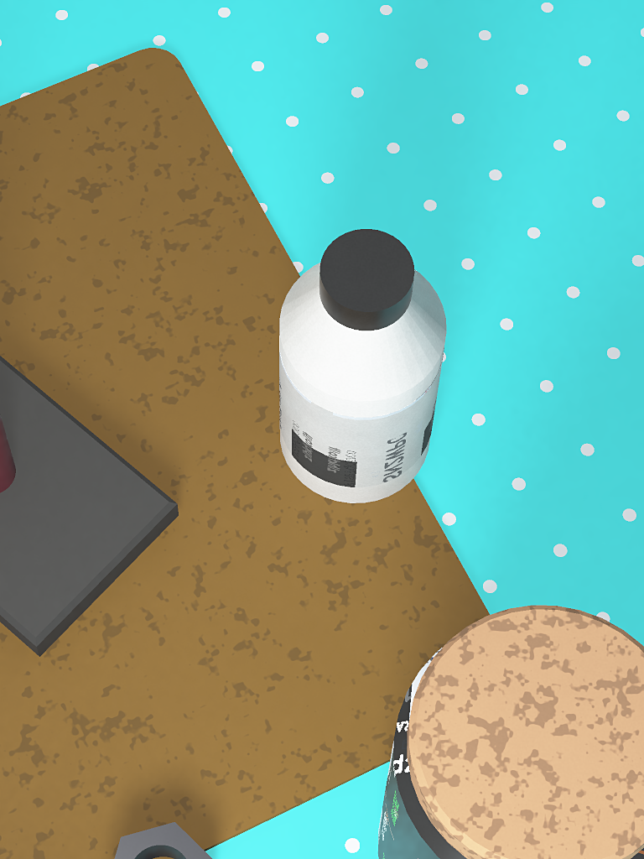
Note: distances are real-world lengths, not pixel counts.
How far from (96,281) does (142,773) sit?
194mm

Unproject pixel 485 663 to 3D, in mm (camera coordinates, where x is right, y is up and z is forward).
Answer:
(47, -67, 602)

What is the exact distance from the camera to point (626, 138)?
33.01 inches

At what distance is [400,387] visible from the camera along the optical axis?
2.262 feet

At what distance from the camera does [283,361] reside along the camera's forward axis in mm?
705

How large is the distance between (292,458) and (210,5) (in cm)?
21.2

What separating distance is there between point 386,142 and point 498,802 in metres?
0.333

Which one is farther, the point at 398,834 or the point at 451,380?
the point at 451,380

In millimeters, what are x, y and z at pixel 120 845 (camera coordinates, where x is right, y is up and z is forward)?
(-67, -138, 698)

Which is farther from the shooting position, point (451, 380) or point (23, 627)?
point (451, 380)

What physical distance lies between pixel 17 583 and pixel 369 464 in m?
0.130

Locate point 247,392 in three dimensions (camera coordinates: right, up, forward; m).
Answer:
(-0.028, 0.014, 0.786)

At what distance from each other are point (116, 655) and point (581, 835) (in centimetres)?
21.9

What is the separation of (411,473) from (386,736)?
9.7cm

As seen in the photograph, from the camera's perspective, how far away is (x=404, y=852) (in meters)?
0.638

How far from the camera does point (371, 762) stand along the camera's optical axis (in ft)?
2.389

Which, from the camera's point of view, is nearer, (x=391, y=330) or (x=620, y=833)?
(x=620, y=833)

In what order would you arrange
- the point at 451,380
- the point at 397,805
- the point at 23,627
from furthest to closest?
1. the point at 451,380
2. the point at 23,627
3. the point at 397,805

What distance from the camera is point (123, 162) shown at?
827 millimetres

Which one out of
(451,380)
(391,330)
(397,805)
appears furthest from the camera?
(451,380)

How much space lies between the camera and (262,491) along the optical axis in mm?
770

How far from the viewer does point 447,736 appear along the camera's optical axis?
1.944 ft

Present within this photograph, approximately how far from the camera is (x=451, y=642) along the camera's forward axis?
1.985ft
